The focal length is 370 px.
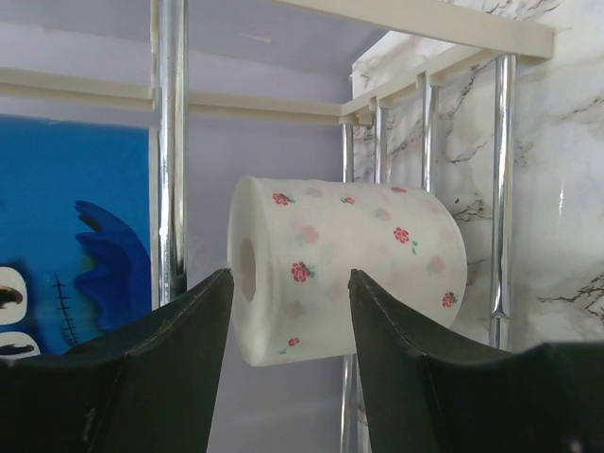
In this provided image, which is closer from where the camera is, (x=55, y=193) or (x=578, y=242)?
(x=55, y=193)

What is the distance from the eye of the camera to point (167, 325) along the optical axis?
0.292 ft

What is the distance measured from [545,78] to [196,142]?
0.285 meters

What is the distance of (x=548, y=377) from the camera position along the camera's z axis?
0.034 metres

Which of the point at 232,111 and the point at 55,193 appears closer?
the point at 55,193

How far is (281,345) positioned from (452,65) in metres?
0.188

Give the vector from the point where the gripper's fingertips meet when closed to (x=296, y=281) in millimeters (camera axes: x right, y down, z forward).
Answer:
(3, 4, 20)

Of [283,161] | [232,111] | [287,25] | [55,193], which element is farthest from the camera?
[283,161]

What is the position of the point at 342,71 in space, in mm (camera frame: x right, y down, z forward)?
(41, -174, 402)

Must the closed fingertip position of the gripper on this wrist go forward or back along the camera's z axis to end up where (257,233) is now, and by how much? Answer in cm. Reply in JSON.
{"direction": "forward", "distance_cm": 3.7}

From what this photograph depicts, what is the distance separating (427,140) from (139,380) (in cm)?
23.3

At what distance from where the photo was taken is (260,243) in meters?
0.183

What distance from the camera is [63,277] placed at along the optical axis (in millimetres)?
128

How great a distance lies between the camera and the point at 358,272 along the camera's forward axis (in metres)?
0.139

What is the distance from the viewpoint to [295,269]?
0.557 ft

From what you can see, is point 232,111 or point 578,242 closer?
point 578,242

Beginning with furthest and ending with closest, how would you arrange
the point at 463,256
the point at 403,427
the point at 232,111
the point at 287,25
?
the point at 287,25
the point at 232,111
the point at 463,256
the point at 403,427

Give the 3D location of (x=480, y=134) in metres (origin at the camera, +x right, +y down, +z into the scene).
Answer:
(0.113, -0.062, 0.236)

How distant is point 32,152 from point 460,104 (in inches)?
9.61

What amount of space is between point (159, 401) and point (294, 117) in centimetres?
28.5

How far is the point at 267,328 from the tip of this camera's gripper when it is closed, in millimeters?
37

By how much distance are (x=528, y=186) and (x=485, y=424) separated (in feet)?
0.643

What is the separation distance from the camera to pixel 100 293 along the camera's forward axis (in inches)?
5.23

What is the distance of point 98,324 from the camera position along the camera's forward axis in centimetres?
13.5

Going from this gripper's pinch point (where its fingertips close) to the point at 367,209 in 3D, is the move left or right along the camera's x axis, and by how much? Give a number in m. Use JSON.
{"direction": "right", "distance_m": 0.040}

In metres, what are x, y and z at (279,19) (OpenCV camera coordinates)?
(-0.022, -0.186, 0.322)

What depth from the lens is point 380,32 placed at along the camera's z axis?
0.333 metres
